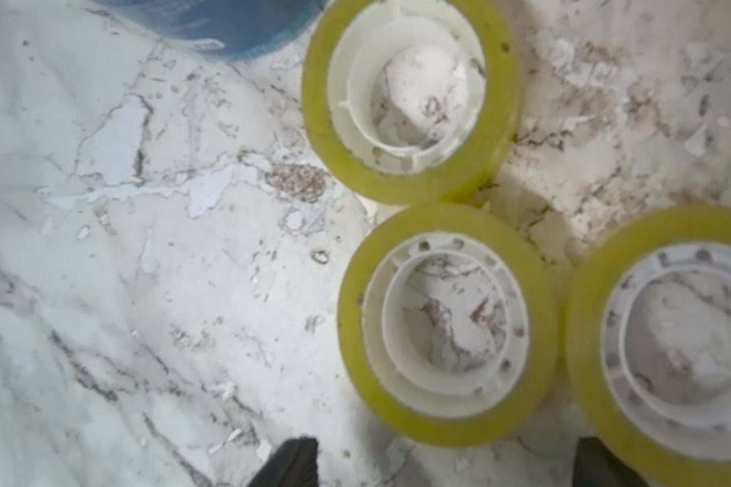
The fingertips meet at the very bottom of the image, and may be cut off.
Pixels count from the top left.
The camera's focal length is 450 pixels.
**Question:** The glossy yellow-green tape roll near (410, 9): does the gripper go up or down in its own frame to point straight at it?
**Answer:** Up.

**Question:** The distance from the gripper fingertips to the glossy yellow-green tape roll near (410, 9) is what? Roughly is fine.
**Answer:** Approximately 0.09 m.

